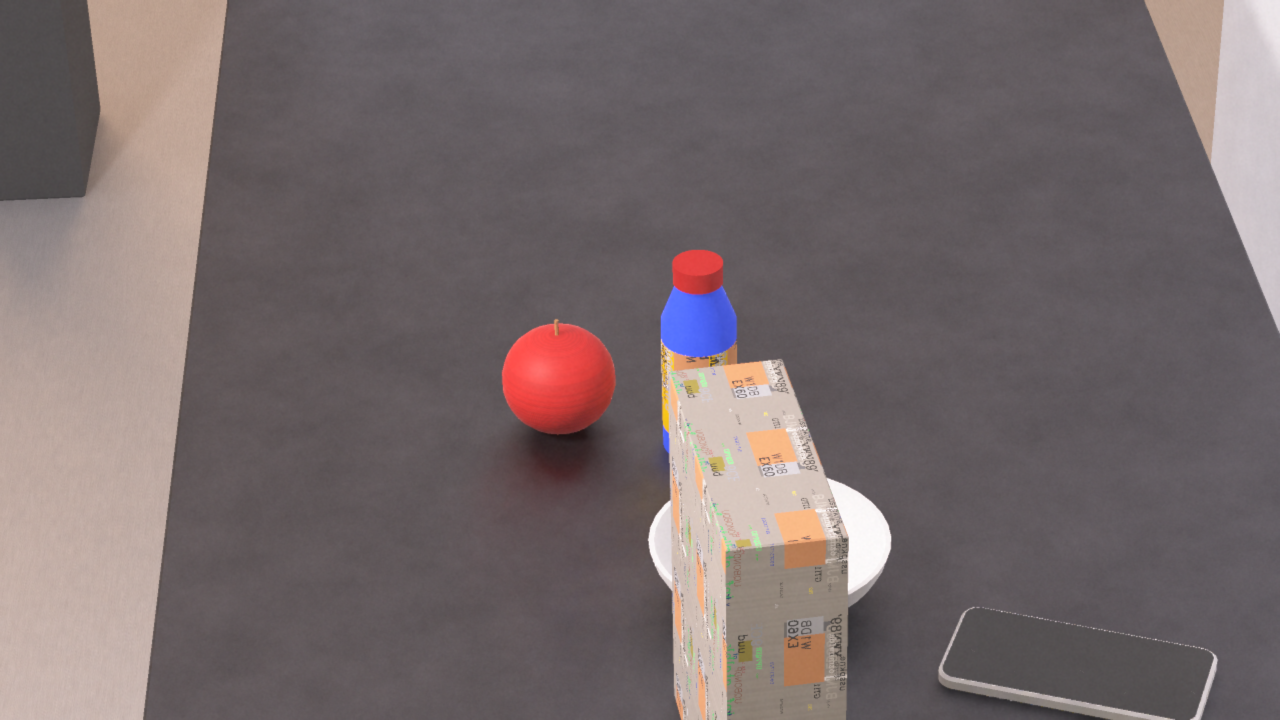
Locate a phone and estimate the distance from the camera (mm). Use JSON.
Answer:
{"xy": [1076, 668], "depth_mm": 1817}

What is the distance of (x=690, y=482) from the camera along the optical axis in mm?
1664

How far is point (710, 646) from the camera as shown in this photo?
5.431ft

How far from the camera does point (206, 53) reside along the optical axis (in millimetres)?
3860

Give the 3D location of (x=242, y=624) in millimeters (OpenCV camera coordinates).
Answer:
(-226, 151, 1881)

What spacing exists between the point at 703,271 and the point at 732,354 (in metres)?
0.060

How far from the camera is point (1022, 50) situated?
2.455 meters

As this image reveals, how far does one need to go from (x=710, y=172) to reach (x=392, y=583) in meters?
0.514

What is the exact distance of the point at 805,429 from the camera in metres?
1.655

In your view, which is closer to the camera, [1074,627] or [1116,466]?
[1074,627]

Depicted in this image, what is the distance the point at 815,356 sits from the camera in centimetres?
210.6

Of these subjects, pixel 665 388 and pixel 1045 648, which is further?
pixel 665 388

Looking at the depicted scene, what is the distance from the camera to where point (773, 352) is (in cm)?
211.1

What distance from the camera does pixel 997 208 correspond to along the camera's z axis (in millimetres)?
2259

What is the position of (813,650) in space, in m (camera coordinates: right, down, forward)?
(0.085, 0.142, 1.611)

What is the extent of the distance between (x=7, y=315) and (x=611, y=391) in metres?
1.496

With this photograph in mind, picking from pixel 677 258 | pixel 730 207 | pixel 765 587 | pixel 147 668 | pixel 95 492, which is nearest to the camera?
pixel 765 587

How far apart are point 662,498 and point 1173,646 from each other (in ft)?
1.071
